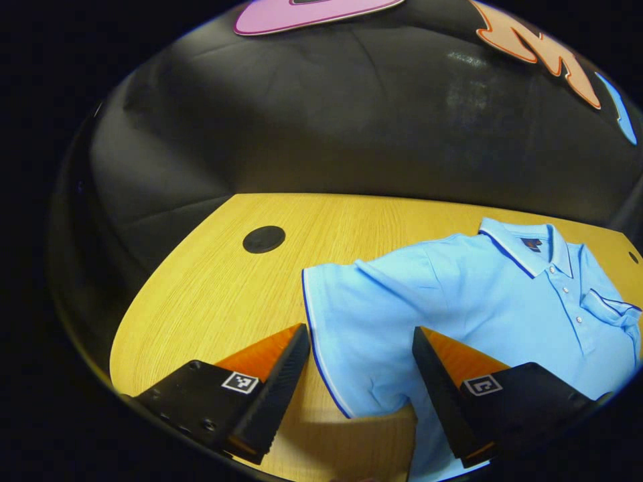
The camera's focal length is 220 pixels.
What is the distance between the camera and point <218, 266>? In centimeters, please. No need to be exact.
22 centimeters

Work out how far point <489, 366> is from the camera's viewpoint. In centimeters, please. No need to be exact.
7 centimeters

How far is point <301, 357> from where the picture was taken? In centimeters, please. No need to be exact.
12 centimeters

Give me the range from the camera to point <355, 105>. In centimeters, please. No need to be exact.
22 centimeters

